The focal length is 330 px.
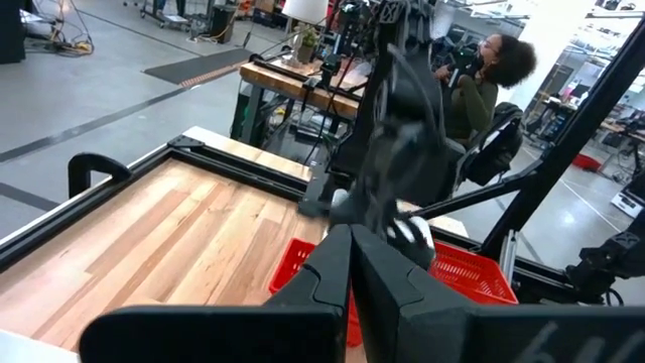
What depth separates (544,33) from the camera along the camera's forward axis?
3942 millimetres

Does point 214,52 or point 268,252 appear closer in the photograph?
point 268,252

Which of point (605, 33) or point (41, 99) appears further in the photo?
point (605, 33)

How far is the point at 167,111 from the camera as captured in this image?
2.82m

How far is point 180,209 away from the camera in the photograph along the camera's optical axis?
570mm

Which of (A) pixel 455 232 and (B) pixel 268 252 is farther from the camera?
(A) pixel 455 232

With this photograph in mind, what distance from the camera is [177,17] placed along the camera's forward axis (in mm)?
4952

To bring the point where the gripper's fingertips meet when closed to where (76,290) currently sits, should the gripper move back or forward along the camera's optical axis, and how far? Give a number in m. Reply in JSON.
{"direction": "forward", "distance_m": 0.283}

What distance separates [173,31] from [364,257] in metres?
5.88

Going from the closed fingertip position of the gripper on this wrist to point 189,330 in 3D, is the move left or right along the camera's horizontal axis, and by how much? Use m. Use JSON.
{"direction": "left", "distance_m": 0.024}

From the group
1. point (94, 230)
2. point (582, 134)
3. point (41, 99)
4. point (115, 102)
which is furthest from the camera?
point (115, 102)

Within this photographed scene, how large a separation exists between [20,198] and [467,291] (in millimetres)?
2025

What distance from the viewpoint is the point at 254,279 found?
1.615 ft

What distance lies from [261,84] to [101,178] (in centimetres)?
117.3

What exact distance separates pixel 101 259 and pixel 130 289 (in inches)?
2.63

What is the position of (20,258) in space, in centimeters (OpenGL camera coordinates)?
(-37.7, -9.2, -40.1)

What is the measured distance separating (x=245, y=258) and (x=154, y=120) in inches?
98.85

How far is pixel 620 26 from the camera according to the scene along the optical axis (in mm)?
3829

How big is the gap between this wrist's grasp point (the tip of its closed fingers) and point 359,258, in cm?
2.4

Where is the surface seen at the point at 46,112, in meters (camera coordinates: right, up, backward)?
(-1.950, 0.505, -2.263)

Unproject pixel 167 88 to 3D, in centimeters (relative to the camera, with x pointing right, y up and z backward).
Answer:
(-156.1, 95.7, -322.7)

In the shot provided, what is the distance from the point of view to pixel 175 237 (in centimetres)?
51.3

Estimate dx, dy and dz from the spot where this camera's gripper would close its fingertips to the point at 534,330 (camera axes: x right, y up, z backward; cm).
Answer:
(1.3, 0.3, 7.4)

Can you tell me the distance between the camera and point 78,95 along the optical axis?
257.9cm

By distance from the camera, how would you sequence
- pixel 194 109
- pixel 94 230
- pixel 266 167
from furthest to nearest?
pixel 194 109 → pixel 266 167 → pixel 94 230

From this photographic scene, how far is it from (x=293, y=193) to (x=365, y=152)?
0.18 meters

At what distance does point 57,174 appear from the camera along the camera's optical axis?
5.892 ft
